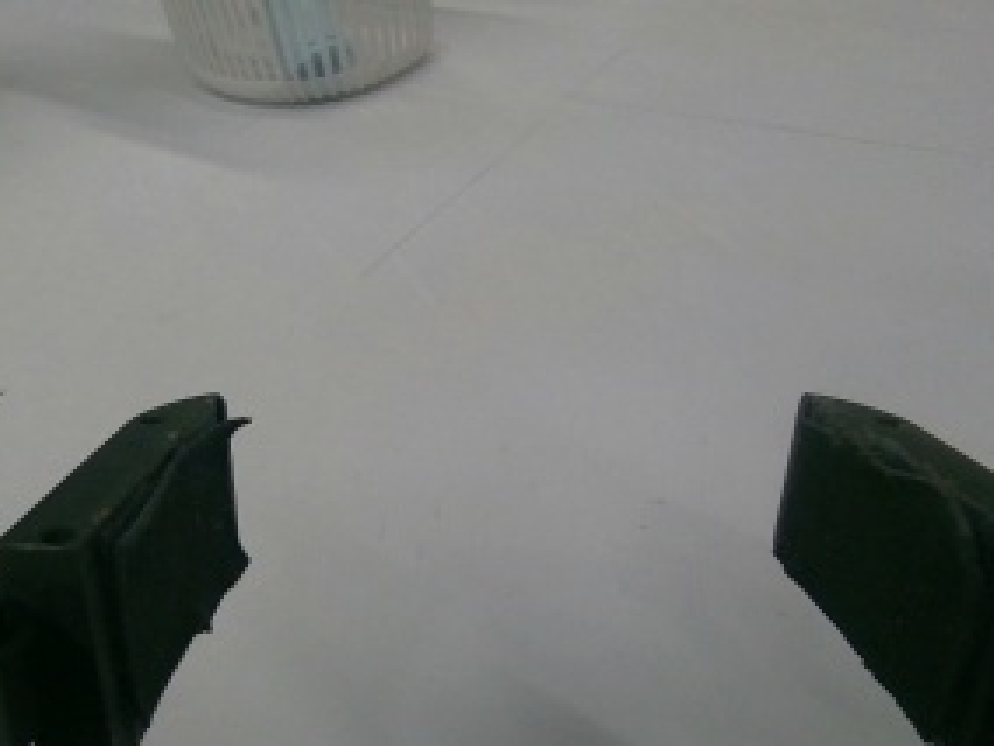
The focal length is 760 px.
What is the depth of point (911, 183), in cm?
23.2
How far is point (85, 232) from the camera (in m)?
0.28
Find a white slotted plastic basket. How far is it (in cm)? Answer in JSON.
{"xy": [274, 50], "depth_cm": 31.0}
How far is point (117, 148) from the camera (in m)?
0.32
